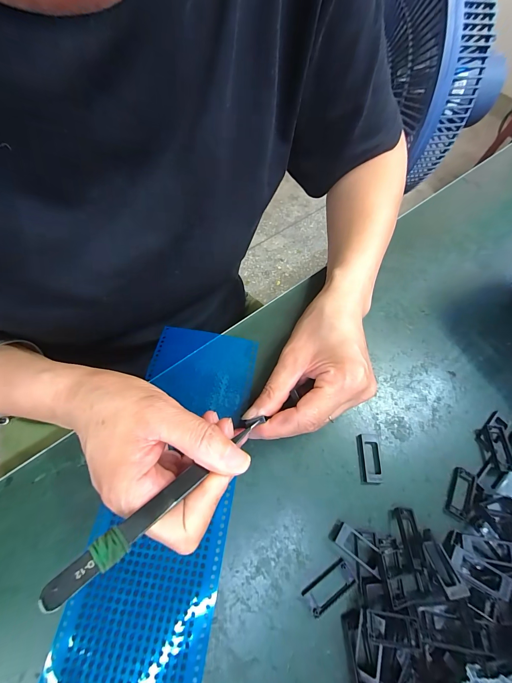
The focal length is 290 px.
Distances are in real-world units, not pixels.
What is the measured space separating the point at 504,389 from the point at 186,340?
30.4 cm

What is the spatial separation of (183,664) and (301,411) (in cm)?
16.1

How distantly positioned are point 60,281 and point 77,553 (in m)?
0.18

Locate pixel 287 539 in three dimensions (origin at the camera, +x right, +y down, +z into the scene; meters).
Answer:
(0.022, 0.140, 0.206)

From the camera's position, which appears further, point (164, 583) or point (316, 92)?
point (316, 92)

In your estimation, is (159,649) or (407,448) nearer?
(159,649)

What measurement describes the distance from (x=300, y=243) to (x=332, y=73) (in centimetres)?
117.4

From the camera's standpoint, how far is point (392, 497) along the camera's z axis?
224 mm

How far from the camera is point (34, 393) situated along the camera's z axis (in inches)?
7.35

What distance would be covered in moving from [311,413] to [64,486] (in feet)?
0.59

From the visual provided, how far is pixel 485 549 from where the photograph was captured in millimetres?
211

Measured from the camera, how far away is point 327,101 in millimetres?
242

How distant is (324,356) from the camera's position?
20.3cm

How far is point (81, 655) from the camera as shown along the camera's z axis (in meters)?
0.17

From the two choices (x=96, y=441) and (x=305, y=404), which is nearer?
(x=96, y=441)

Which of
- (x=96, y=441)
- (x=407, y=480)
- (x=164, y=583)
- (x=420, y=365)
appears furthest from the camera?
(x=420, y=365)

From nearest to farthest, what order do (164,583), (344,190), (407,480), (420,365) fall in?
(164,583)
(407,480)
(420,365)
(344,190)

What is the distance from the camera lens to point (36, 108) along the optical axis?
135 millimetres

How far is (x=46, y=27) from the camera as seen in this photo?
118 mm

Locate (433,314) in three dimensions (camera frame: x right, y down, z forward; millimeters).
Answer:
(189, -29, 311)

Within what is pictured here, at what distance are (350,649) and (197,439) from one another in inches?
6.57

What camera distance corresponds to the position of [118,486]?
5.81 inches

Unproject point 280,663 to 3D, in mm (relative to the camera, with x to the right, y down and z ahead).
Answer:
(15, 195, 177)
